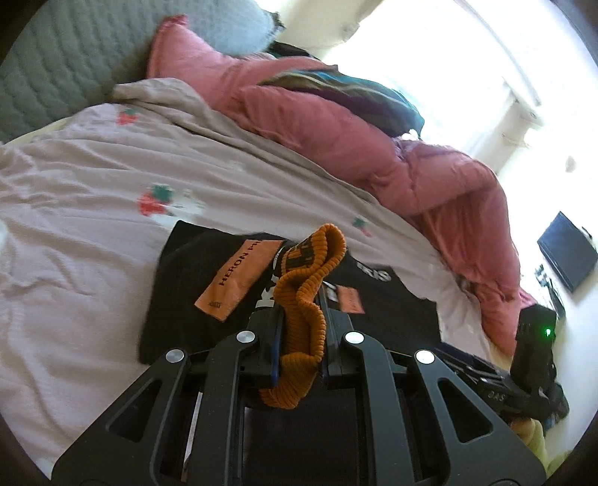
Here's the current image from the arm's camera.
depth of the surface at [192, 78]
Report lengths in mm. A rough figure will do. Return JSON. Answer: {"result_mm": 441}
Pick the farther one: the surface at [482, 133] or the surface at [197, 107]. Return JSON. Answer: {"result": "surface at [482, 133]"}
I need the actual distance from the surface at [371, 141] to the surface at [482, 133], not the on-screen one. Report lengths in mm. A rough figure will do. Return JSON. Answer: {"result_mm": 2982}
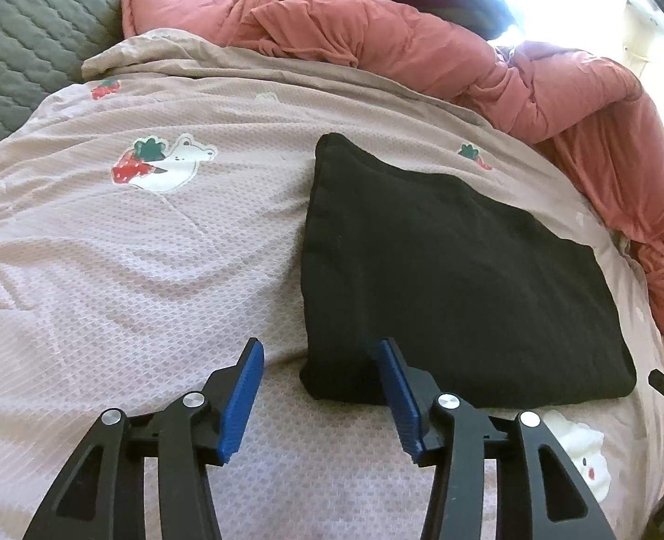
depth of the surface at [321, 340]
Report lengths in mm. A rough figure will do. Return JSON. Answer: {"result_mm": 127}
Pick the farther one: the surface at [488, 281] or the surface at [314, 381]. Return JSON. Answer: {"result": "surface at [488, 281]"}
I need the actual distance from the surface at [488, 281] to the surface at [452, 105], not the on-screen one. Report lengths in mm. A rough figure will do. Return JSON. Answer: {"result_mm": 382}
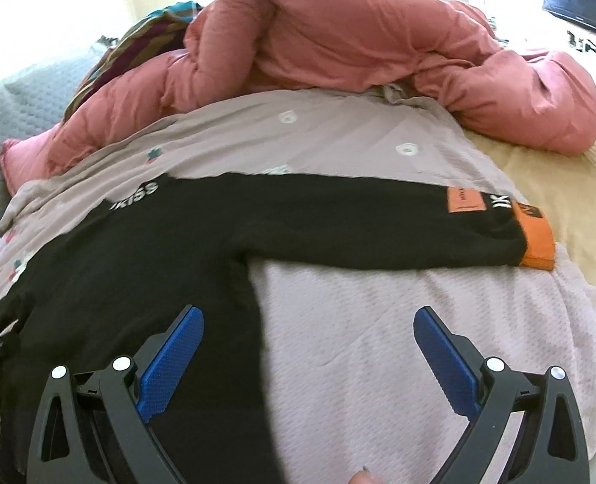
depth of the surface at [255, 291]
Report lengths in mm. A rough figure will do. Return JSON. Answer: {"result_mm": 219}
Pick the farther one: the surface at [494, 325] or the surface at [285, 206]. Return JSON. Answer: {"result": "surface at [285, 206]"}
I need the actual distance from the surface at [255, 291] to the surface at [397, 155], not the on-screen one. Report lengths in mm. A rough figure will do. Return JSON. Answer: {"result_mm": 269}
